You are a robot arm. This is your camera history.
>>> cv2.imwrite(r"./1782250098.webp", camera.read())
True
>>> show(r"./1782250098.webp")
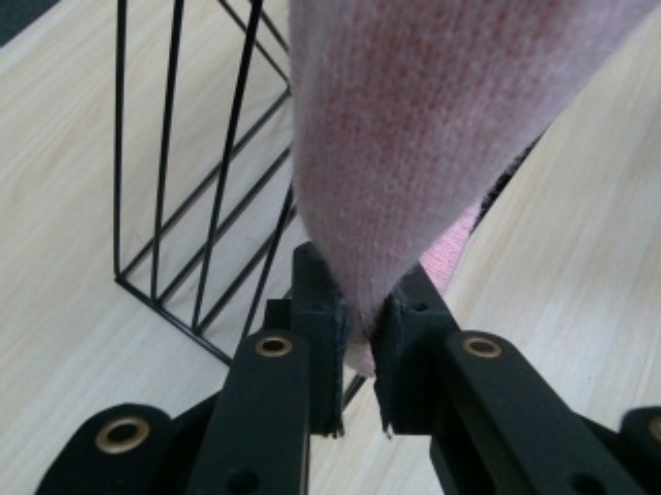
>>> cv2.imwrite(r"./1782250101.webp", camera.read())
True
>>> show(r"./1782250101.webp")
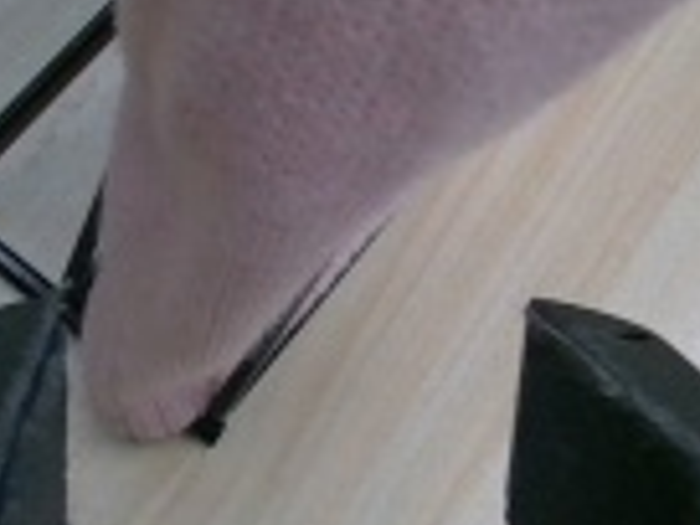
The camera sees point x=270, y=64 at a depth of 4 inches.
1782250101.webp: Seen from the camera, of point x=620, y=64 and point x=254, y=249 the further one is point x=620, y=64.
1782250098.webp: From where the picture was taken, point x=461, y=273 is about 12 inches away.
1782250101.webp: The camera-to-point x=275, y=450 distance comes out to 8 inches.
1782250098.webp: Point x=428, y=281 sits 4 inches from the camera.
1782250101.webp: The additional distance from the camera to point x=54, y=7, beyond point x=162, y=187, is 4 inches.
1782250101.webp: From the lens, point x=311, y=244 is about 4 inches away.
